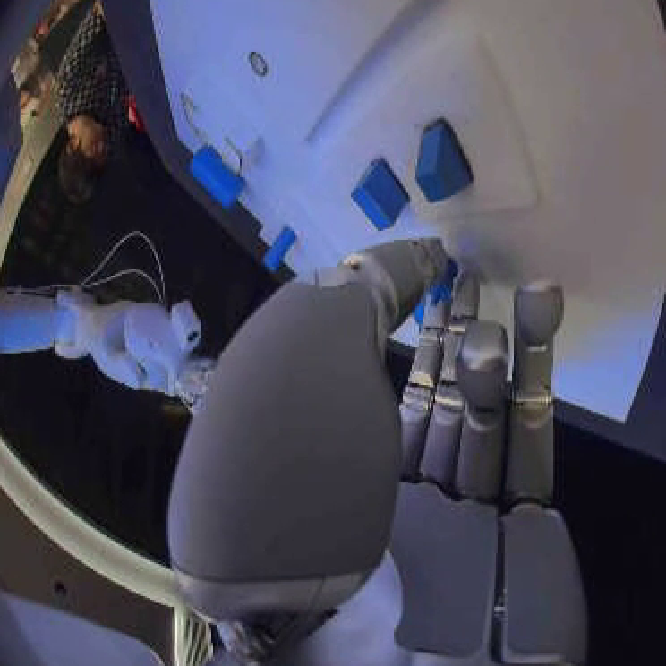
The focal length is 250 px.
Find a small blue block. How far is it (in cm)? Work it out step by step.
Pixel: (378, 190)
Edge pixels: (364, 174), (398, 215)
Size in the image = sqrt((398 - 364)^2 + (215 - 174)^2) = 53 px
Actual size ≈ 2.1 cm
Distance = focal length * actual size / size in the image = 250 * 2.1 / 53 = 9.9 cm
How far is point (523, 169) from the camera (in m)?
0.07
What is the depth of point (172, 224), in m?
0.51
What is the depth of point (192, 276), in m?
0.57
